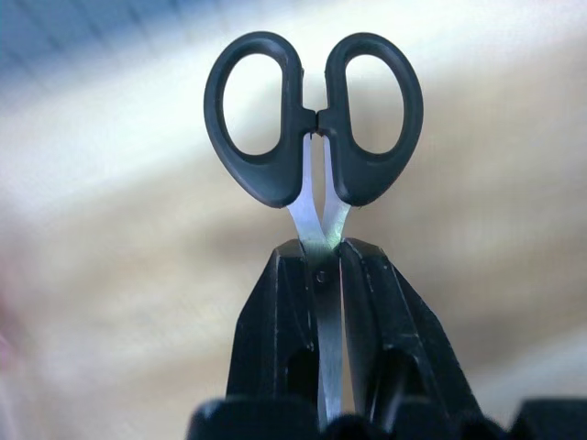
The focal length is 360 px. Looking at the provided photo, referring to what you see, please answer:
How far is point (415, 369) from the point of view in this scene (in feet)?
0.205

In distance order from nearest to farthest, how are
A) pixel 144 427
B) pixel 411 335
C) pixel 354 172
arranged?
pixel 411 335 < pixel 354 172 < pixel 144 427

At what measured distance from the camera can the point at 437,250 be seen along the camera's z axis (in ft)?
0.462

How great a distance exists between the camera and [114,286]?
15.6 cm

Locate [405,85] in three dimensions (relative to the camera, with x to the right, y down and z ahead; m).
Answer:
(0.031, -0.037, 0.098)

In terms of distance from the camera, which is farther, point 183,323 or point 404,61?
point 183,323

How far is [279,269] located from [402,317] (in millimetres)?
28

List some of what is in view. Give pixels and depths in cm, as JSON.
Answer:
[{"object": "small black-handled scissors", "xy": [312, 119], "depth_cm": 9.3}]

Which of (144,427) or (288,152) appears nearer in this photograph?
(288,152)

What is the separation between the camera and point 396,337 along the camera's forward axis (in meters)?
0.066

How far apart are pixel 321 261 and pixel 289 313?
29mm

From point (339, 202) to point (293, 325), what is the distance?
3.9 centimetres

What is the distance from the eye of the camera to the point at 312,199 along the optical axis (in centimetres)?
9.5

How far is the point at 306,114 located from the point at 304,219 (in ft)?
0.089

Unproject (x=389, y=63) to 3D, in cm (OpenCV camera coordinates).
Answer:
(2.7, -4.4, 10.0)

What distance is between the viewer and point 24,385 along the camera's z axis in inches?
5.90

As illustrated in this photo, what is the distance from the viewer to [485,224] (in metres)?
0.143

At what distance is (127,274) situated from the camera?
6.16 inches
